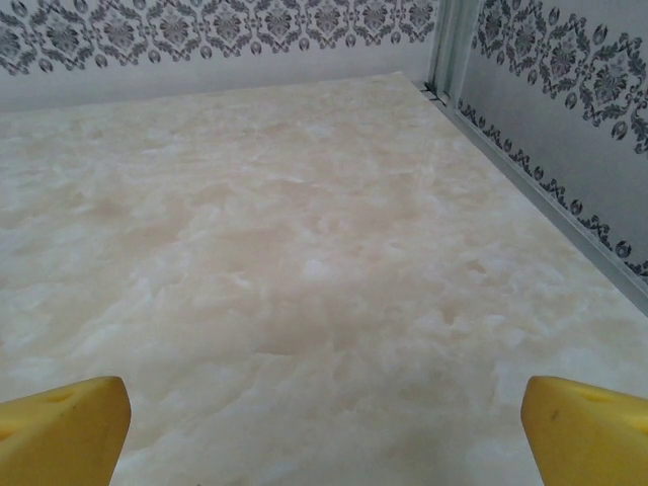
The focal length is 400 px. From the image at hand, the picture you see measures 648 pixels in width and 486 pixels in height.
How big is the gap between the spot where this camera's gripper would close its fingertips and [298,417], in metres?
0.115

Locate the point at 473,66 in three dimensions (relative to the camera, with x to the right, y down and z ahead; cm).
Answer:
(18.8, -22.8, 49.9)

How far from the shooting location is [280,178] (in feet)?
1.149

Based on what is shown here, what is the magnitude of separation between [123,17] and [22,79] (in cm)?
13.7

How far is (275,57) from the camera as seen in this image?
0.495 metres

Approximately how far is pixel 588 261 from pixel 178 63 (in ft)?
1.547

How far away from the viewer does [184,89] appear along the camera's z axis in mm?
494

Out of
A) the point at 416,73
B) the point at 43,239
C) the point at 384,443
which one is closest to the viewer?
the point at 384,443

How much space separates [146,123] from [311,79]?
0.705ft

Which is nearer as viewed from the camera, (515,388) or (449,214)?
(515,388)

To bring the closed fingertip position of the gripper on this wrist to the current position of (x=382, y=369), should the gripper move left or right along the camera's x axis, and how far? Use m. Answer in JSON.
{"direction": "right", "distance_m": 0.031}

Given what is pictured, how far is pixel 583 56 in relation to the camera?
34.2 centimetres

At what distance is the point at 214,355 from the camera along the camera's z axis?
0.222 meters

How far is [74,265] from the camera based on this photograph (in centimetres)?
27.5

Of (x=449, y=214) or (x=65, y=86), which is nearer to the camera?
(x=449, y=214)

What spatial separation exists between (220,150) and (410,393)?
289 mm

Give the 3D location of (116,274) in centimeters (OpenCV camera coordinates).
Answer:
(-14.0, 1.9, 26.8)

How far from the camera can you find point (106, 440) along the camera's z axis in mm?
85

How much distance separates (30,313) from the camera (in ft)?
0.803

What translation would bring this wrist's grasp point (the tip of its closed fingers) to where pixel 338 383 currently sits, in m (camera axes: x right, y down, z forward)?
(0.007, 0.036, 0.117)

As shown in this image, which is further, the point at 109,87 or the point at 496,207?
the point at 109,87

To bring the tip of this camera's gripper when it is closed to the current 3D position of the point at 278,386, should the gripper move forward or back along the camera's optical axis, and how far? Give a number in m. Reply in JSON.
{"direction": "forward", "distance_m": 0.115}

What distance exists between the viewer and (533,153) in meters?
0.418

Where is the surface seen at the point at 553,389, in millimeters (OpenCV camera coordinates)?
(48, 30, 83)

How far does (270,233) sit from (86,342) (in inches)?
5.37

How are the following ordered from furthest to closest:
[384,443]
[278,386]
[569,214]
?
[569,214] → [278,386] → [384,443]

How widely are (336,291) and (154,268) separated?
126 millimetres
